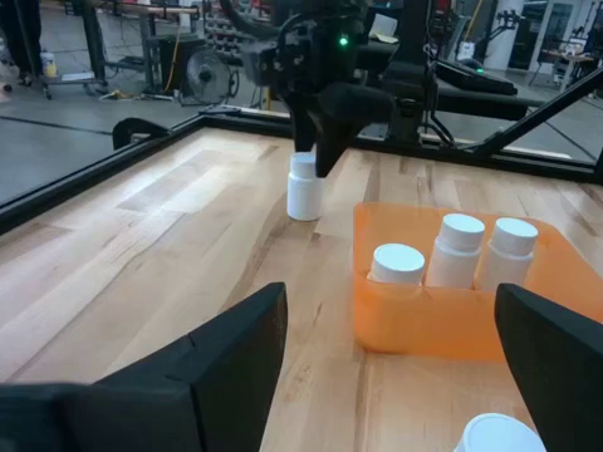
What's the z-distance of the bottle seen at [457, 242] from the camera (cm)? Just the number.
Answer: 33.5
Does the end effector need a leftward or rightward shift to align with the bottle seen at [457, 242]?
Answer: right
In the wrist-mounted camera's picture, how far above or below the tool's aim does the translucent orange basket seen at [412, 320] appear (cm)? Just the number. Use signs: + is up.
Answer: -10.2
Along the direction of approach, how far does the translucent orange basket seen at [412, 320] lie ahead of the tips (cm)? Just the number.
Answer: 15.0
Which way is the translucent orange basket seen at [412, 320] from the fingertips, left or right, and how far (cm)? Just the number. Use signs: + is right.
Answer: +2.9
